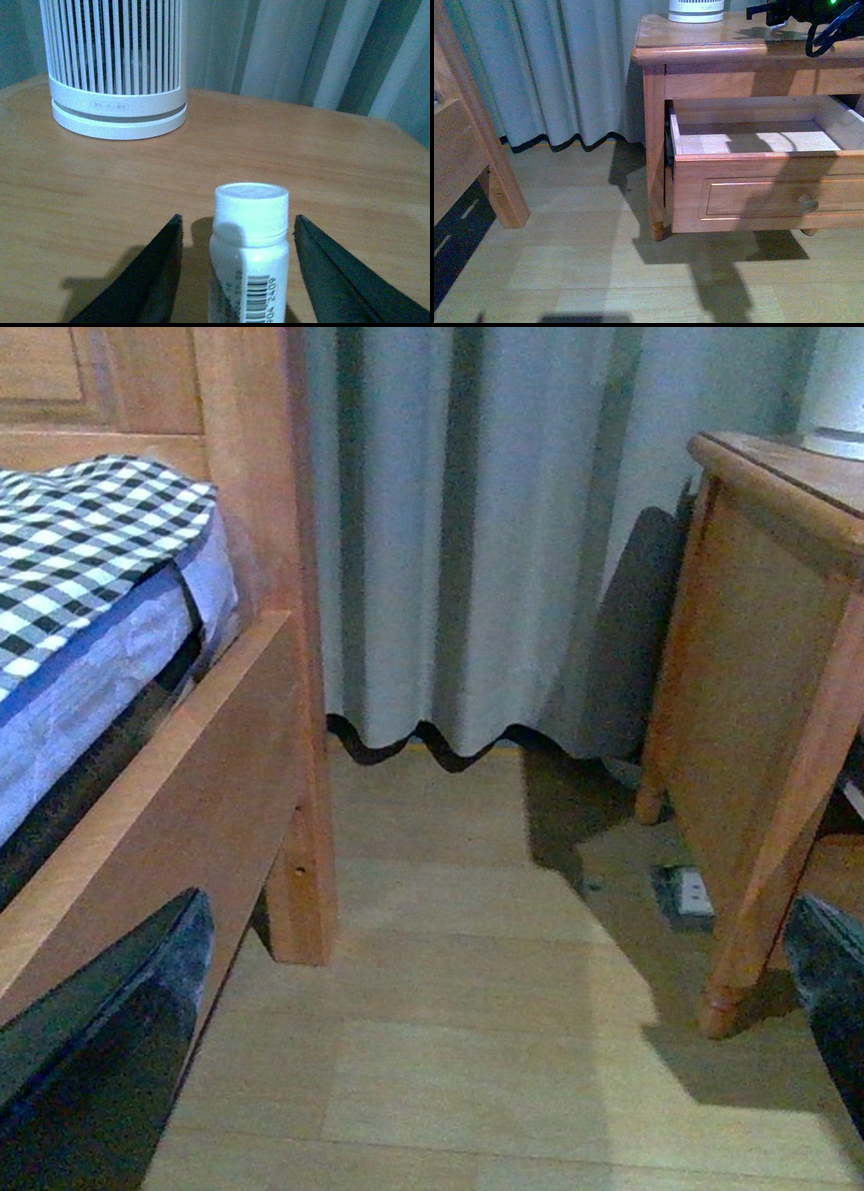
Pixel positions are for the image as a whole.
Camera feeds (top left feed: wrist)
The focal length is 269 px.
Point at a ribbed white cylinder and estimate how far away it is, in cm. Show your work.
Location: (112, 66)
Endpoints: (47, 69), (185, 69)
Apparent size = 185 - 47 = 138 px
True size ≈ 11.4 cm
Depth = focal length × true size / apparent size = 269 × 11.4 / 138 = 22.2 cm
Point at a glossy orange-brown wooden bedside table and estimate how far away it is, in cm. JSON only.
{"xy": [335, 167], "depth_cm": 23.9}
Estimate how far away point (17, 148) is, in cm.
19.4
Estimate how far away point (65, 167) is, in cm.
18.2
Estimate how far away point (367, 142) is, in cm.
30.3
